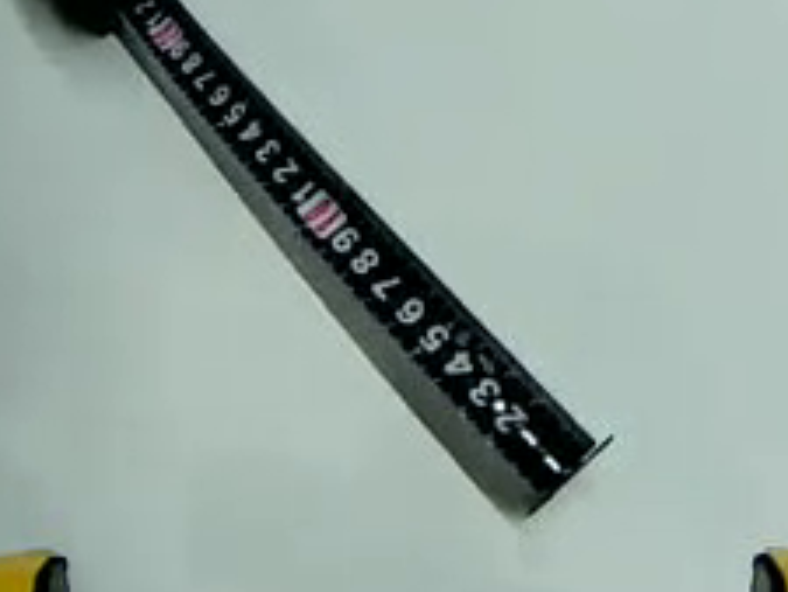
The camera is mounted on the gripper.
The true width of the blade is three centimetres.
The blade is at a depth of twenty-one centimetres.
